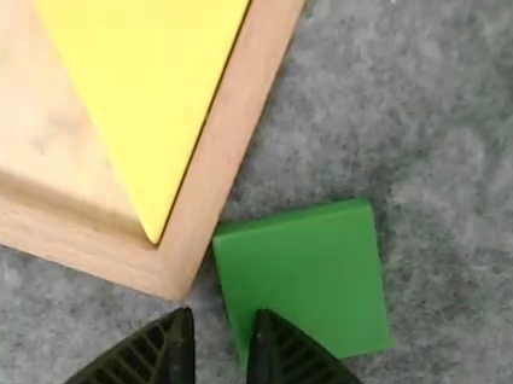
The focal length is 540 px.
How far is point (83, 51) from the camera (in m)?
0.11
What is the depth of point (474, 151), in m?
0.13
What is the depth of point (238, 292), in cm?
12.2
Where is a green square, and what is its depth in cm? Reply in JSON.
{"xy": [301, 279], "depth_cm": 12.2}
